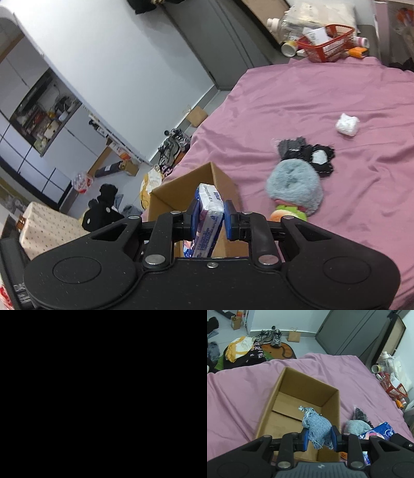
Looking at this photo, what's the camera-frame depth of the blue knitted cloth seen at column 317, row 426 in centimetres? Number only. 13.6
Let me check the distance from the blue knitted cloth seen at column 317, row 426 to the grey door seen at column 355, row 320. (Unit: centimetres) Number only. 131.7
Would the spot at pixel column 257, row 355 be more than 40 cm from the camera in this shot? yes
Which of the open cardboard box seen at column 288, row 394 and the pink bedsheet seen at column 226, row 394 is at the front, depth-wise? pink bedsheet
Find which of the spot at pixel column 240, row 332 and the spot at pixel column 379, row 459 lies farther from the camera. spot at pixel column 240, row 332
